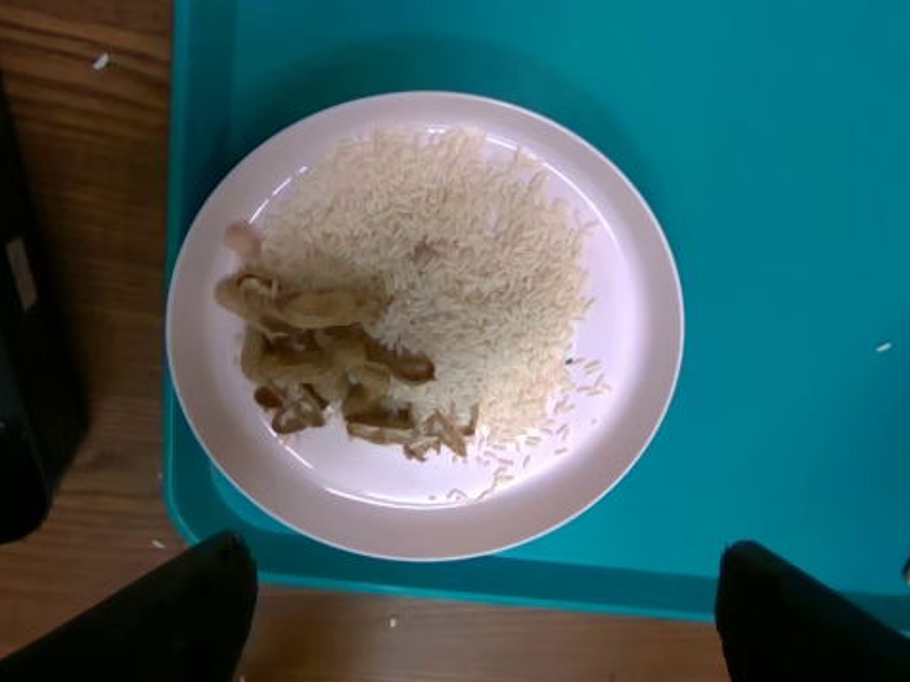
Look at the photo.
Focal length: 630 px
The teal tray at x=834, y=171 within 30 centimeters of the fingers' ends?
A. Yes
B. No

A. Yes

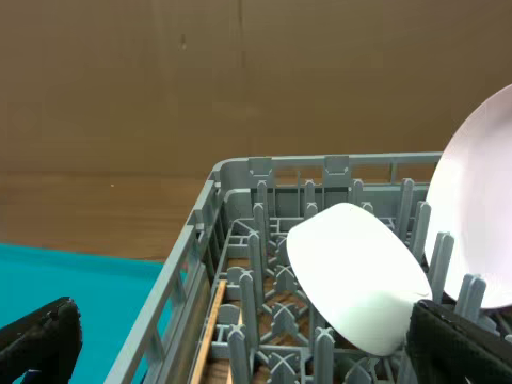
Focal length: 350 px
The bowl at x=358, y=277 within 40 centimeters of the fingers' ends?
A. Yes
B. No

A. Yes

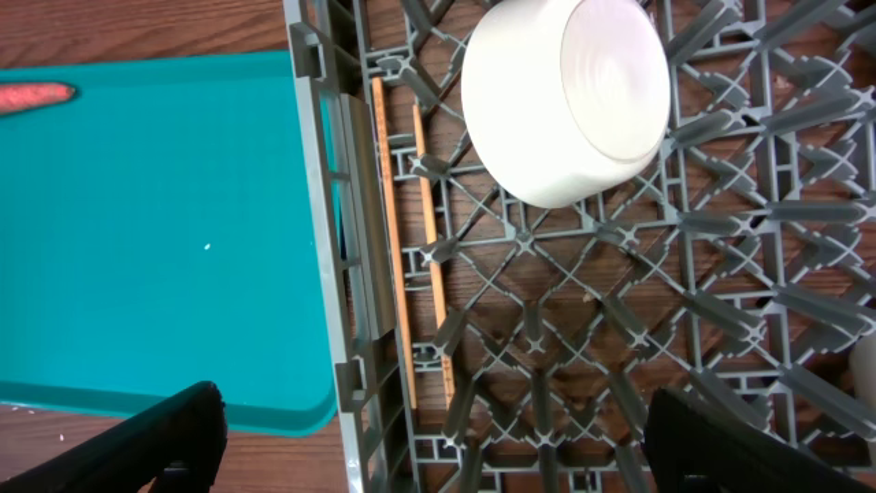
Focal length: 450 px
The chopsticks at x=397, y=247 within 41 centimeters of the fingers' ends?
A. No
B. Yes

B. Yes

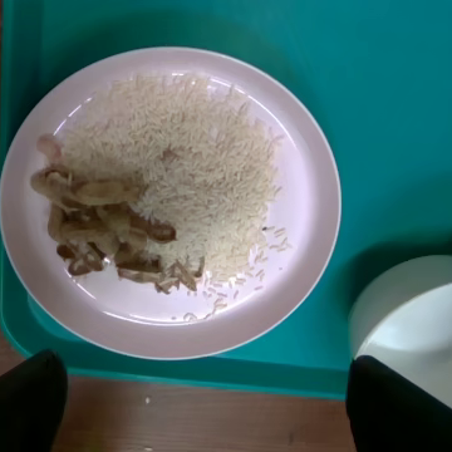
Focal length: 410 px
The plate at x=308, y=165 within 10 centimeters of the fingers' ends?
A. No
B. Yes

A. No

